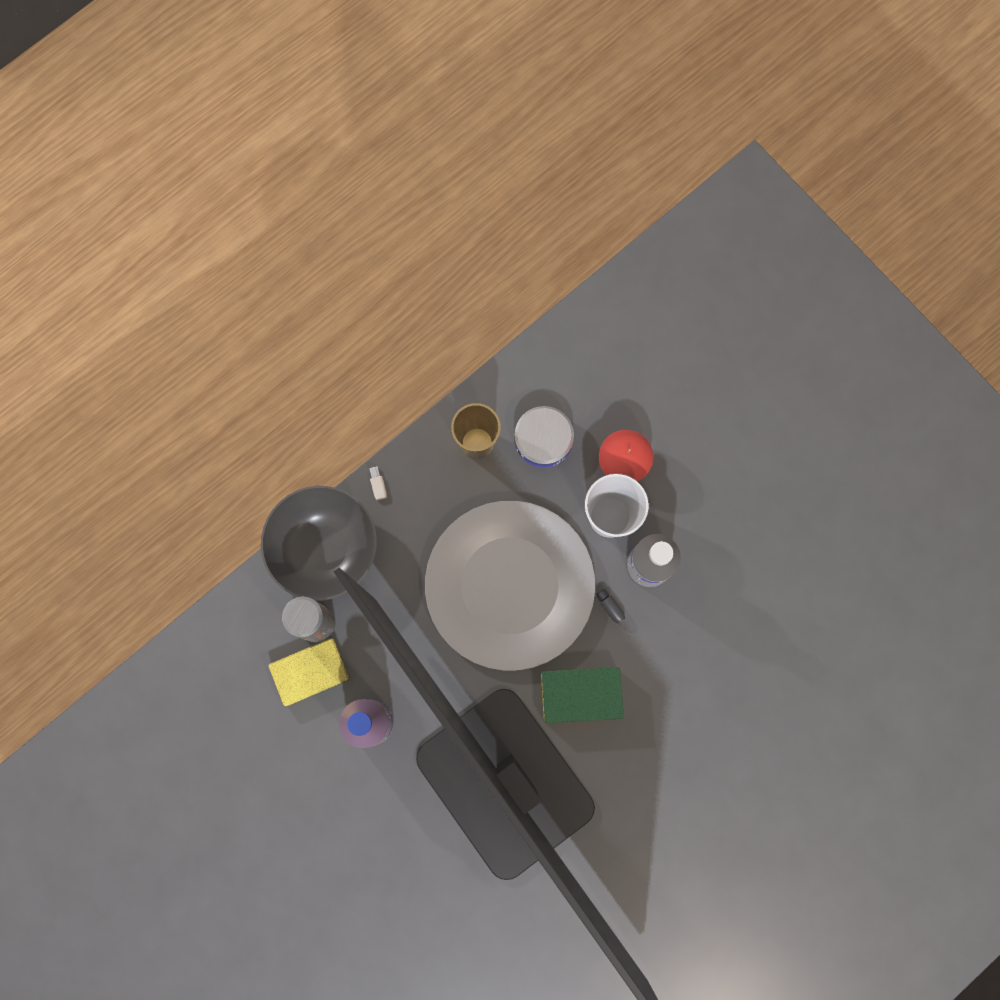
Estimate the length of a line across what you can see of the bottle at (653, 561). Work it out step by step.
Real size ≈ 6.1 cm
Endpoints: (637, 545), (669, 577)
Apparent size = √((669 - 637)² + (577 - 545)²) = 45 px
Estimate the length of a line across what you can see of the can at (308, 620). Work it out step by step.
Real size ≈ 5.0 cm
Endpoints: (300, 637), (317, 602)
Apparent size = √((317 - 300)² + (637 - 602)²) = 39 px
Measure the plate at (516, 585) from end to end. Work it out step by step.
Real size ≈ 23.9 cm
Endpoints: (425, 585), (594, 585)
Apparent size = 594 - 425 = 169 px
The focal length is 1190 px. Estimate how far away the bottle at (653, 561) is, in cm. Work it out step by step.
Distance from the camera = focal length × real size / apparent size = 1190 × 6.1 / 45 = 161.3 cm
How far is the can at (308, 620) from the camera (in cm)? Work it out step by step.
Distance from the camera = focal length × real size / apparent size = 1190 × 5.0 / 39 = 152.6 cm
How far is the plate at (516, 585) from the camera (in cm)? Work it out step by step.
Distance from the camera = focal length × real size / apparent size = 1190 × 23.9 / 169 = 168.3 cm
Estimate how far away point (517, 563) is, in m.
1.70
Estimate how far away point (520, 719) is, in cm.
165.1
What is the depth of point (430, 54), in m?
2.83
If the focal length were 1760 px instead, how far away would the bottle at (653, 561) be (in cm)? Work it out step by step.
Distance from the camera = focal length × real size / apparent size = 1760 × 6.1 / 45 = 238.6 cm
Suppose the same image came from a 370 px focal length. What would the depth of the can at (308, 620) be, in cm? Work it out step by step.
Distance from the camera = focal length × real size / apparent size = 370 × 5.0 / 39 = 47.4 cm
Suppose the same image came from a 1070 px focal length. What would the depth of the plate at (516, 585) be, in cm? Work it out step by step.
Distance from the camera = focal length × real size / apparent size = 1070 × 23.9 / 169 = 151.3 cm
